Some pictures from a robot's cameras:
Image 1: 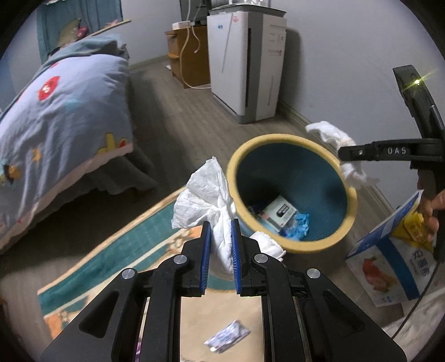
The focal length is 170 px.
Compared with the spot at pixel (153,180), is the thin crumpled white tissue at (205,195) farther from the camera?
no
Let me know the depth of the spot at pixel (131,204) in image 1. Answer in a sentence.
The z-distance from the camera to the spot at pixel (131,204) in image 1 is 56.2 cm.
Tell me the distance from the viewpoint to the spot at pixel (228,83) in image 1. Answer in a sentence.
The spot at pixel (228,83) in image 1 sits 74.8 cm from the camera.
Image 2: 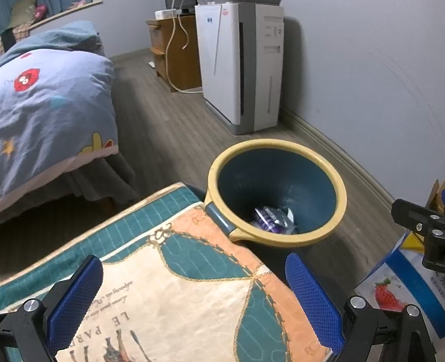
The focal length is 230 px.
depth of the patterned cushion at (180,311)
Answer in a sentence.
The distance from the camera to the patterned cushion at (180,311) is 26.9 cm.
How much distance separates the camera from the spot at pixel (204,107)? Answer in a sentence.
The estimated depth of the spot at pixel (204,107) from the camera is 119.9 cm.
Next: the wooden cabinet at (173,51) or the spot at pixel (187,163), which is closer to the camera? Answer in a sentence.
In the depth comparison of the wooden cabinet at (173,51) and the spot at pixel (187,163), the closer one is the spot at pixel (187,163).
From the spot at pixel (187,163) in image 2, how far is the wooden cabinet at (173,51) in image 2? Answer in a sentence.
A string stretched from the spot at pixel (187,163) in image 2 to the wooden cabinet at (173,51) in image 2 would measure 79.5 cm.
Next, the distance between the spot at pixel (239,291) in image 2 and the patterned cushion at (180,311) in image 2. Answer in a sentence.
Taking depth into account, the spot at pixel (239,291) in image 2 and the patterned cushion at (180,311) in image 2 are 8.5 cm apart.
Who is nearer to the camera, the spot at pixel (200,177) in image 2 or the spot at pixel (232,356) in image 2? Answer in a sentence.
Out of the spot at pixel (200,177) in image 2 and the spot at pixel (232,356) in image 2, closest to the camera is the spot at pixel (232,356) in image 2.
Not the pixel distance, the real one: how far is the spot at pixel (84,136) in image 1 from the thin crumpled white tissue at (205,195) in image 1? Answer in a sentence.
distance from the spot at pixel (84,136) in image 1 to the thin crumpled white tissue at (205,195) in image 1 is roughly 30.8 cm
